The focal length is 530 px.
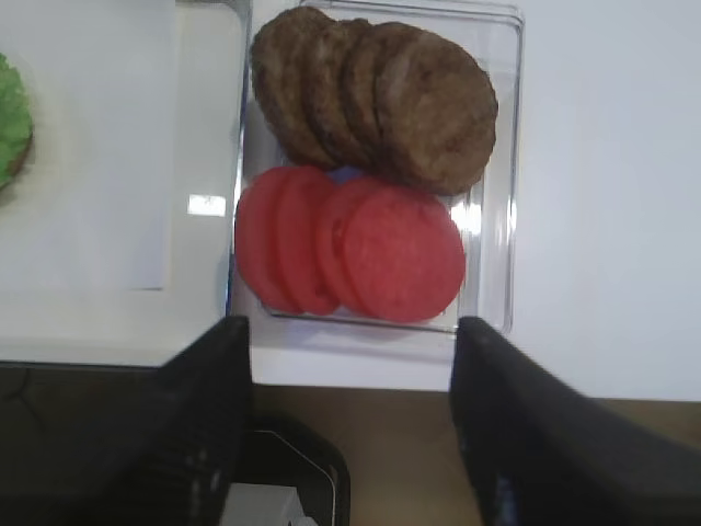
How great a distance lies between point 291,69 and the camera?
28.4 centimetres

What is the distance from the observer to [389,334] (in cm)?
32.4

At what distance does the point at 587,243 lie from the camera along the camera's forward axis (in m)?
0.338

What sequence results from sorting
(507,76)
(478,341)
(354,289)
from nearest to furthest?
(478,341) < (354,289) < (507,76)

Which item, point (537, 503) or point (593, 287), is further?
point (593, 287)

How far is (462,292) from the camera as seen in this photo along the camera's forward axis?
328 mm

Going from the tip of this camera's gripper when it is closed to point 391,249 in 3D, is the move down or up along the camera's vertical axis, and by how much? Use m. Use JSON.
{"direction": "up", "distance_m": 0.024}

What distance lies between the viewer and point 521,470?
0.078 meters

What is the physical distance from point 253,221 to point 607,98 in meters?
0.252

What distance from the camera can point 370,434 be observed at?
113.6cm

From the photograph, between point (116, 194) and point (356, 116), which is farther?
point (116, 194)

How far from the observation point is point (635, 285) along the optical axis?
0.333 metres

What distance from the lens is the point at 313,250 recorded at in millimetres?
283

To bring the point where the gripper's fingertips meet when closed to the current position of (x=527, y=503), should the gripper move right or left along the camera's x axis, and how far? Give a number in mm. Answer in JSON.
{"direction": "right", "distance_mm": 25}

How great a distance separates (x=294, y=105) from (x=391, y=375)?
16.5 centimetres

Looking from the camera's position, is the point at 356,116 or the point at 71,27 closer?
the point at 356,116

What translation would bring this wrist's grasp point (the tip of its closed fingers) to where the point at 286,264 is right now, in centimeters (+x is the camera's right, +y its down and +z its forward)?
(-3.3, -1.6, 14.4)

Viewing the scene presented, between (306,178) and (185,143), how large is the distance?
0.340ft

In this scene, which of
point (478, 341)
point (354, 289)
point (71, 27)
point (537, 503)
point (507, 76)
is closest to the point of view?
point (537, 503)

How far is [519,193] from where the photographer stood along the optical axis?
0.343 meters

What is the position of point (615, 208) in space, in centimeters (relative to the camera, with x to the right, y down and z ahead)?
(16.6, -2.4, 34.2)

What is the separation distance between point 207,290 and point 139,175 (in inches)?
3.40

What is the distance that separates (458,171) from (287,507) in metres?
0.799

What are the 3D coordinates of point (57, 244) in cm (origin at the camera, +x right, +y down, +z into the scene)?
(-18.1, -0.1, 32.9)

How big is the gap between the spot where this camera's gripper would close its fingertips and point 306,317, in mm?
202

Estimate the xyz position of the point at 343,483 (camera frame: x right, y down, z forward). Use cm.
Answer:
(-2.0, 47.5, 107.6)
